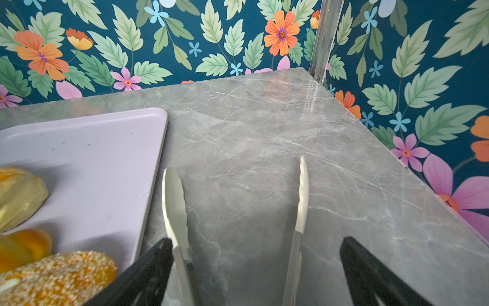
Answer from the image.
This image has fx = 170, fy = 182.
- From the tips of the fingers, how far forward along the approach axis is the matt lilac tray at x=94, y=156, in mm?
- 157 millimeters
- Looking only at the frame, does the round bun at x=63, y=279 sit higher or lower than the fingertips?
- lower
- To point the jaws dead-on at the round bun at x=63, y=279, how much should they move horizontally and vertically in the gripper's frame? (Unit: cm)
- left by 13.3 centimeters and down by 4.3 centimeters
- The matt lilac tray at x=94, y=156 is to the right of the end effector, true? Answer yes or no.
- no
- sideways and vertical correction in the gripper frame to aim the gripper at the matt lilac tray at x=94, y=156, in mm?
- left by 232 millimeters and down by 35 millimeters
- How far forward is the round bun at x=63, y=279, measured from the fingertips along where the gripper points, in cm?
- 0.8 centimeters
